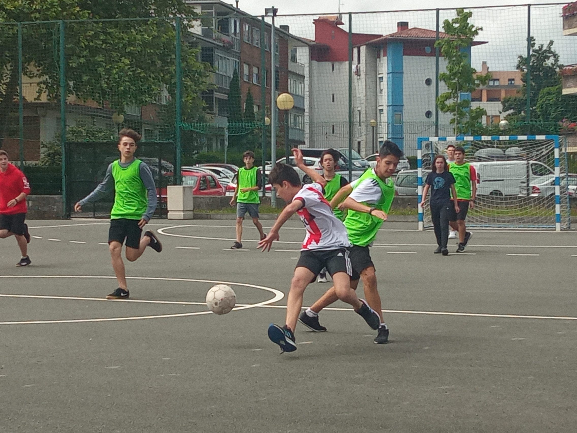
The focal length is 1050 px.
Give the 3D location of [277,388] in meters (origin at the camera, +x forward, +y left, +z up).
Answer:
(6.53, 0.07, -1.07)

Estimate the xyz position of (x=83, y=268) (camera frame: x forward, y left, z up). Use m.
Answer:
(15.25, 2.98, -0.75)

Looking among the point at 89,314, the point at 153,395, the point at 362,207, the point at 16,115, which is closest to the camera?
the point at 153,395

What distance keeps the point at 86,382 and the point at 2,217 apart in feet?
31.6

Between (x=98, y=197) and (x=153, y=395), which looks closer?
(x=153, y=395)

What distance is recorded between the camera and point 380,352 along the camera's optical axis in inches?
311

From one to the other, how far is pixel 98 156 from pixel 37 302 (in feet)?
62.0

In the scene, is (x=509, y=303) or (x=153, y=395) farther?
(x=509, y=303)

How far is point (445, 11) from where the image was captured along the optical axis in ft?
93.6

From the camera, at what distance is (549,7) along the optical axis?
27.7 meters

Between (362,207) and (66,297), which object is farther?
(66,297)

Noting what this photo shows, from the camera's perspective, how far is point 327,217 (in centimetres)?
819

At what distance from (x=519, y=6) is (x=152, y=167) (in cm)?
1089

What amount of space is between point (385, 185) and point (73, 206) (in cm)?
2217

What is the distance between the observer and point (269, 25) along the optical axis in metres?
29.6

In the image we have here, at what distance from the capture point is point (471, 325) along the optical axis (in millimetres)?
9327

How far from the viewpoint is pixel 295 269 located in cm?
810

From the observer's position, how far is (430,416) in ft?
18.8

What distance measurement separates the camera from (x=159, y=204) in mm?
29111

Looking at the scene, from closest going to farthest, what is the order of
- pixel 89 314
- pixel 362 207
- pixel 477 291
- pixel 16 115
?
pixel 362 207 < pixel 89 314 < pixel 477 291 < pixel 16 115

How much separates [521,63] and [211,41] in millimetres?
24755

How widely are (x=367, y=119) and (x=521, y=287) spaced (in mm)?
17077

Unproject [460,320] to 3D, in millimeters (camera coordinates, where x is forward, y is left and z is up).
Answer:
(9616, -1572, -952)
